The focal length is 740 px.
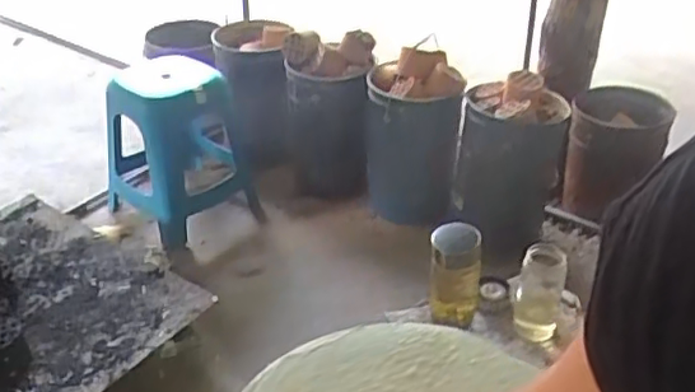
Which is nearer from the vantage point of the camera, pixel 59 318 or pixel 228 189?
pixel 59 318

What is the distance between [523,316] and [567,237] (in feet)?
3.964

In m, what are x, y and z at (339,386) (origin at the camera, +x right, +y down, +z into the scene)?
(-0.009, 0.206, 0.799)

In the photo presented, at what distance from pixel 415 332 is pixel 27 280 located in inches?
53.41

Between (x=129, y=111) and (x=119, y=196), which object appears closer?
(x=129, y=111)

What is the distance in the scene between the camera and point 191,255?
225.2 cm

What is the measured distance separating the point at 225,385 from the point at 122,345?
14.32 inches

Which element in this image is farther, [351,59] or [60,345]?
[351,59]

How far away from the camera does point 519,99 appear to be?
2213mm

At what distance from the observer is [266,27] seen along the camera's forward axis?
2775mm

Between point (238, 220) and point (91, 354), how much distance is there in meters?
0.807

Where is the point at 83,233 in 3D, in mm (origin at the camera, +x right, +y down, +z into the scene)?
(-752, 107, 2103)

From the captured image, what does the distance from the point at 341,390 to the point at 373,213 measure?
64.36 inches

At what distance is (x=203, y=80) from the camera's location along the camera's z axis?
2.278 meters

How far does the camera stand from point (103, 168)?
2.635 meters

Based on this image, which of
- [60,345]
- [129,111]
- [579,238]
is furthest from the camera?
[579,238]

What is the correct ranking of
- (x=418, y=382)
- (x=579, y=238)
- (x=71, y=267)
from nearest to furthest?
1. (x=418, y=382)
2. (x=71, y=267)
3. (x=579, y=238)

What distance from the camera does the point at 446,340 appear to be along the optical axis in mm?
856

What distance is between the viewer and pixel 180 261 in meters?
2.219

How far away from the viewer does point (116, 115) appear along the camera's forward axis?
2187mm

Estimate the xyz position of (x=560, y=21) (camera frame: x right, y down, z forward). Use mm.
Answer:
(722, -593, 2502)

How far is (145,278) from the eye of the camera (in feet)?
6.378

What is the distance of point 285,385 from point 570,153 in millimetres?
1893
